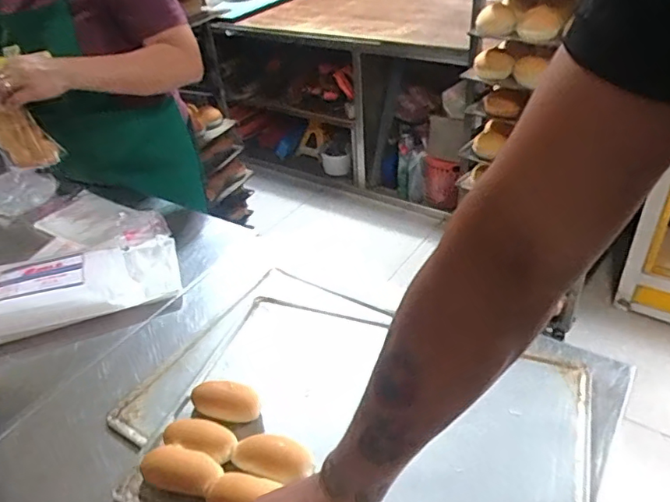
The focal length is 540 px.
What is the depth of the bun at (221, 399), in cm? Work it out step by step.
Edges: (190, 398), (261, 406)
True size ≈ 8.3 cm
Size in pixels = √((261 − 190)² + (406 − 398)²) = 71 px
Distance = focal length × true size ÷ size in pixels = 540 × 8.3 ÷ 71 = 63.1 cm
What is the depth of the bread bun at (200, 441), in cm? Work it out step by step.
Edges: (167, 425), (233, 450)
True size ≈ 7.7 cm
Size in pixels = √((233 − 167)² + (450 − 425)²) = 71 px
Distance = focal length × true size ÷ size in pixels = 540 × 7.7 ÷ 71 = 58.6 cm
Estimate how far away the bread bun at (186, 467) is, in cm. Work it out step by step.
Edges: (142, 459), (215, 480)
True size ≈ 8.0 cm
Size in pixels = √((215 − 142)² + (480 − 459)²) = 76 px
Distance = focal length × true size ÷ size in pixels = 540 × 8.0 ÷ 76 = 56.8 cm
